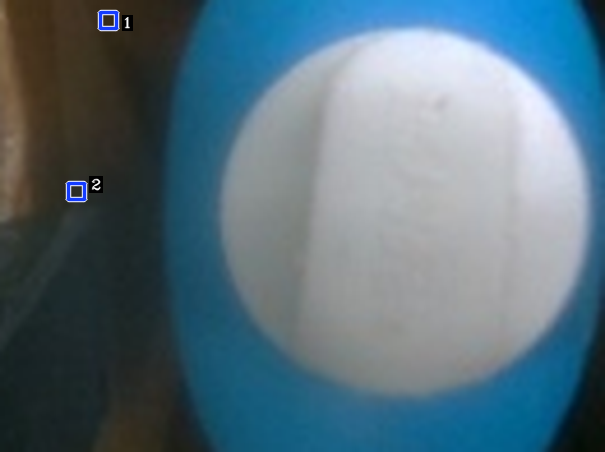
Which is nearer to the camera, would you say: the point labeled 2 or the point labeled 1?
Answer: point labeled 2
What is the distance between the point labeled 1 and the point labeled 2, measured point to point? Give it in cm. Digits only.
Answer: 4.1
